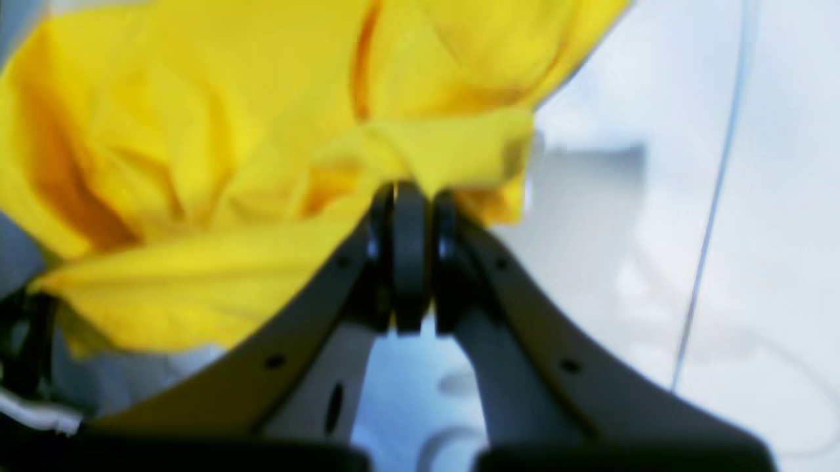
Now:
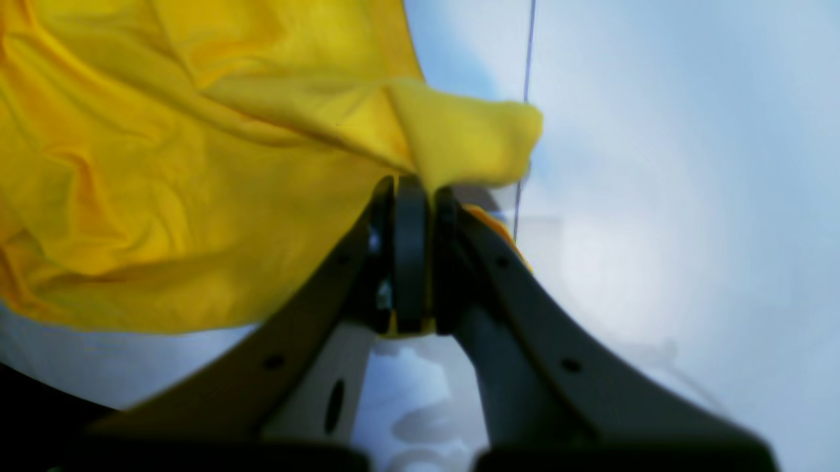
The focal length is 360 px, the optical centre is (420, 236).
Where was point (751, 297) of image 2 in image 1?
out of view
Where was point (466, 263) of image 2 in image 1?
on the gripper
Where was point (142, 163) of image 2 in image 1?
hidden
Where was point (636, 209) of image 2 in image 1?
out of view
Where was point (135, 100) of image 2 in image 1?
hidden
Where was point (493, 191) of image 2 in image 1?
hidden
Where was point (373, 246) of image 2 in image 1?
on the gripper
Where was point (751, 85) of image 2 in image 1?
out of view
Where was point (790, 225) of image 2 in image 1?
out of view
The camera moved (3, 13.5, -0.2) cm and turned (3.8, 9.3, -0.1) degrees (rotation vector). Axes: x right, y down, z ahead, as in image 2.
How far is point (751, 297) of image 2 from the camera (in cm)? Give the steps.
Match in image 1: out of view, so can't triangulate
Depth ≈ 16.7 cm
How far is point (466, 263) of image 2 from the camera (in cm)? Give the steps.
Match in image 1: it moves with the camera, so can't triangulate
Depth ≈ 8.7 cm
